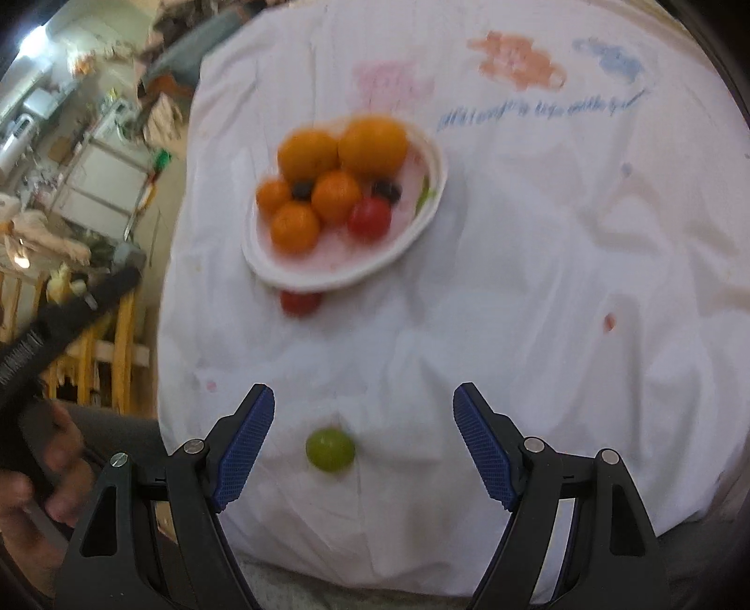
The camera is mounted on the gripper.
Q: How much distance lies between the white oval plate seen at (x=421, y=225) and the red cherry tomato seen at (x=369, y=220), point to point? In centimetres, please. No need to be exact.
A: I'd say 4 centimetres.
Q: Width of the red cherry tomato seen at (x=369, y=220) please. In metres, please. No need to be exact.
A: 0.03 metres wide.
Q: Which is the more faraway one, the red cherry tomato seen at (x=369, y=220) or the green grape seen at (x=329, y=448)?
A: The more distant is the red cherry tomato.
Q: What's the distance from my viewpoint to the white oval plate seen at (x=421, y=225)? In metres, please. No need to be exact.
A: It's about 0.19 metres away.
